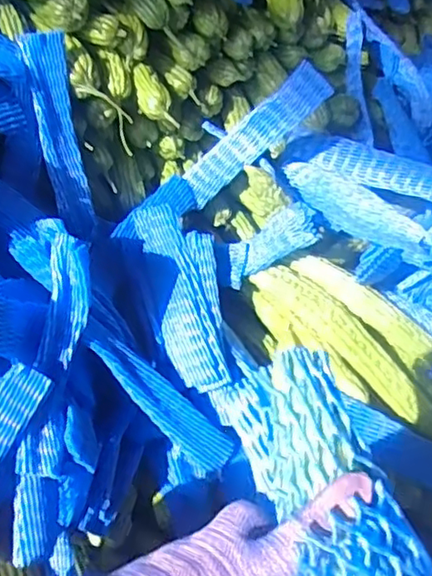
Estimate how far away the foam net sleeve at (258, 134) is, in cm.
83.7
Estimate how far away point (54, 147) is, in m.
0.751
